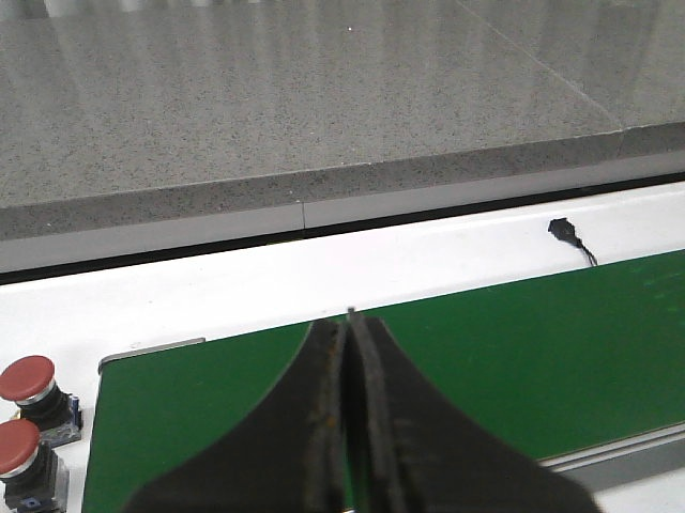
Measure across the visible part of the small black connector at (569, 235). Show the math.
True span: about 6.5 cm
Edge pixels: (552, 220), (595, 258)
Span in the image = sqrt((595 - 552)^2 + (258 - 220)^2) = 57 px
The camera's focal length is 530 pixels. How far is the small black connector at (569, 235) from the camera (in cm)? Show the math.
Depth = focal length * true span / span in the image = 530 * 6.5 / 57 = 60.4 cm
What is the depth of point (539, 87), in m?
0.697
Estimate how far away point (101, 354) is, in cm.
49.3
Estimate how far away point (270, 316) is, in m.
0.526
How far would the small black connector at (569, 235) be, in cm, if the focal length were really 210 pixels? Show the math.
Depth = focal length * true span / span in the image = 210 * 6.5 / 57 = 23.9 cm
